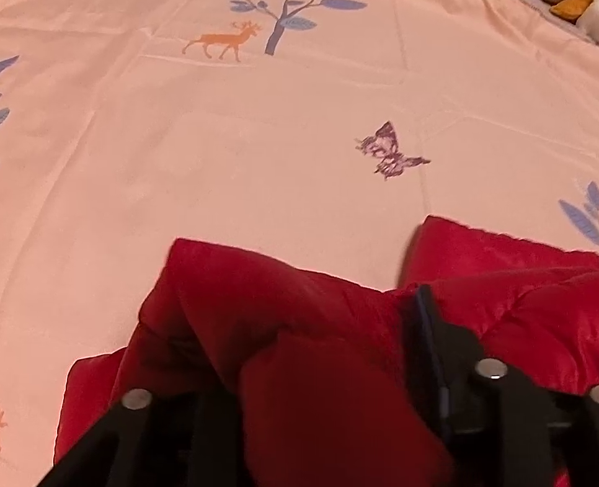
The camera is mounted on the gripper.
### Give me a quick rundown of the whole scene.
A dark red, padded-looking piece of clothing or bedding is bunched up at the bottom of the view, with the black gripper fingers over it. It's lying on a pale pinkish sheet printed with a deer, a butterfly and bluish plants. Part of something orange-brown and whitish shows in the top right corner.

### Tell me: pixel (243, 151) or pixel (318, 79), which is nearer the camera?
Pixel (243, 151)

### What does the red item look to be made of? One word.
Fabric

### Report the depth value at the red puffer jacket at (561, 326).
11.3 centimetres

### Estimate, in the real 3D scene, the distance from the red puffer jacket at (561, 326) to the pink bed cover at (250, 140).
21.4 centimetres

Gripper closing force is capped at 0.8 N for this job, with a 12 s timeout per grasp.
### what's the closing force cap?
The closing force is capped at 0.8 N.

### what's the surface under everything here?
A pale pinkish printed sheet

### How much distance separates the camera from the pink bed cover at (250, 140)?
25.2 centimetres

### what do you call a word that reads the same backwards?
A palindrome

